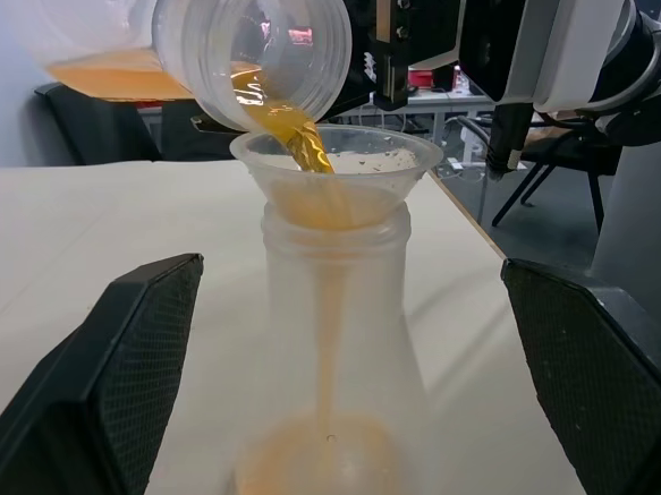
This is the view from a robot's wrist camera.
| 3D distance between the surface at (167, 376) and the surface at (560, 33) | 13 cm. |
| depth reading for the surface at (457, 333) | 27 cm. |
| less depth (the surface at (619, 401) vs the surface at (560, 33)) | The surface at (619, 401). |
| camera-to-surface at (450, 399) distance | 22 cm. |
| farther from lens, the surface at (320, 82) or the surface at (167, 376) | The surface at (320, 82). |
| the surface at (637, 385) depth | 6 cm. |
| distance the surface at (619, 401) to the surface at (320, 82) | 11 cm. |
